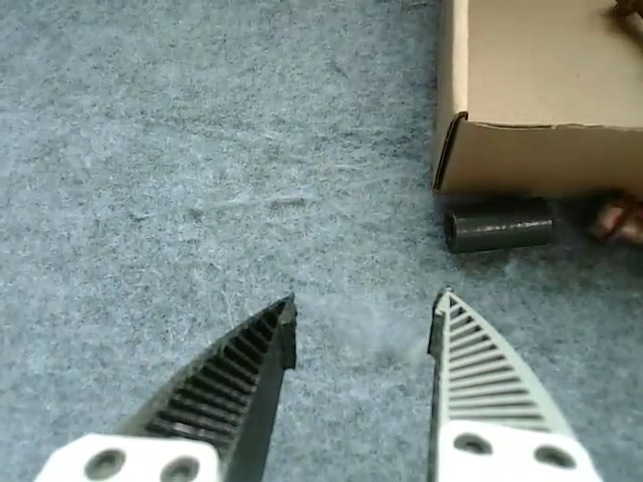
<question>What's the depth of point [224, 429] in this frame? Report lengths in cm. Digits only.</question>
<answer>8.4</answer>
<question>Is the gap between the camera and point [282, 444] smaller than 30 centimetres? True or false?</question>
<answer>true</answer>
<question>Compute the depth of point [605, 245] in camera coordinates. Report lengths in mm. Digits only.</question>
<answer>168</answer>
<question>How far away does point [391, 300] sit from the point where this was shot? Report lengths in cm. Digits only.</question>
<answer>17.0</answer>
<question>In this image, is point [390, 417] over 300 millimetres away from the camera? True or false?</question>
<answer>false</answer>
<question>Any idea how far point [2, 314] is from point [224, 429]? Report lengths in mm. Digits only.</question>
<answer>154</answer>
